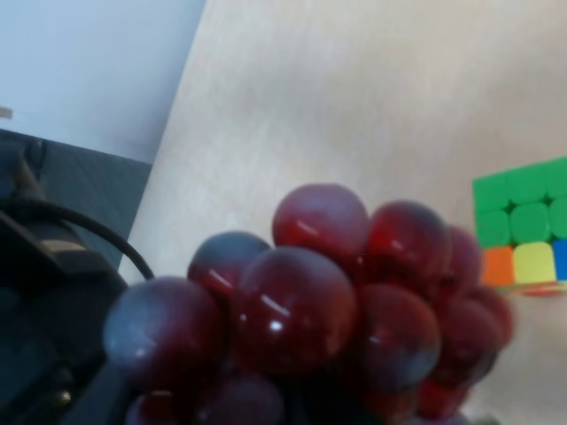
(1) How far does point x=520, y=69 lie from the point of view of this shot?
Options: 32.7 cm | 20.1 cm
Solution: 32.7 cm
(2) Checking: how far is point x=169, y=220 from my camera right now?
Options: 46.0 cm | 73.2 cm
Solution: 73.2 cm
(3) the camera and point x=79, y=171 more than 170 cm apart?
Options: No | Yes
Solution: Yes
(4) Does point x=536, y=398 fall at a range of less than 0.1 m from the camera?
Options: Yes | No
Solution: No
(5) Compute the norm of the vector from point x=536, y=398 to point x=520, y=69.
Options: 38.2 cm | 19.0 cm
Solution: 19.0 cm
